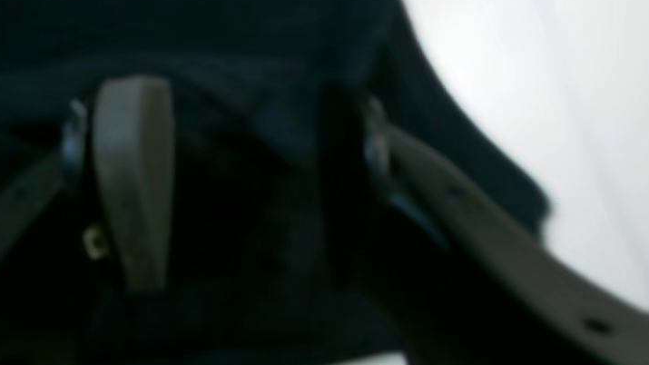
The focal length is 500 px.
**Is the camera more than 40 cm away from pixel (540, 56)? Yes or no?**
No.

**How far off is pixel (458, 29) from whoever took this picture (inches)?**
6.8

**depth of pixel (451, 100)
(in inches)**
6.8

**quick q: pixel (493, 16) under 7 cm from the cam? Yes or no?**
No.

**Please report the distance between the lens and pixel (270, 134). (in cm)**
13.3

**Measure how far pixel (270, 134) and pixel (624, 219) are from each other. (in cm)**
13.6

